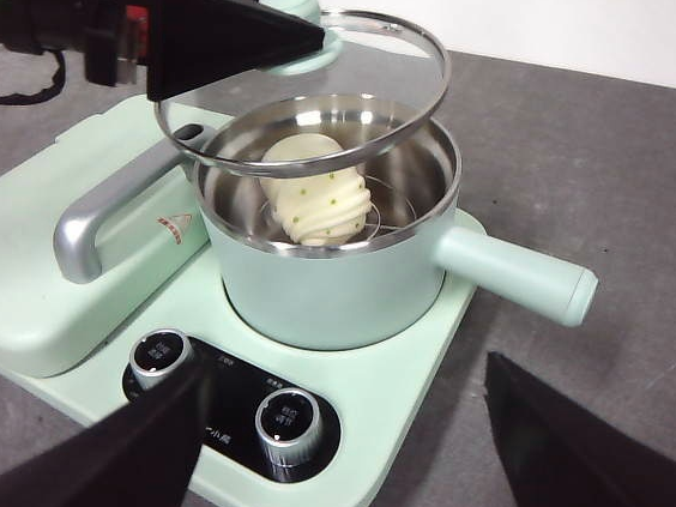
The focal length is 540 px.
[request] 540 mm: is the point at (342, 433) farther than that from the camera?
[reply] No
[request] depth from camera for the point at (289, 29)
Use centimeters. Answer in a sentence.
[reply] The z-distance from the camera to the point at (289, 29) is 27.5 cm.
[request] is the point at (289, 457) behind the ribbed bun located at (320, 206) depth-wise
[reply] No
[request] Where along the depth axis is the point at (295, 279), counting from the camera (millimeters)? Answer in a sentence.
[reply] In camera coordinates, the point at (295, 279) has a depth of 281 mm.
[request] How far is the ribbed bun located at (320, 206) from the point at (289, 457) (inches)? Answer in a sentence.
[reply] The ribbed bun located at (320, 206) and the point at (289, 457) sit about 5.4 in from each other.
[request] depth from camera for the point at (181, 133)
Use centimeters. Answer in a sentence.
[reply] The point at (181, 133) has a depth from the camera of 36.7 cm.
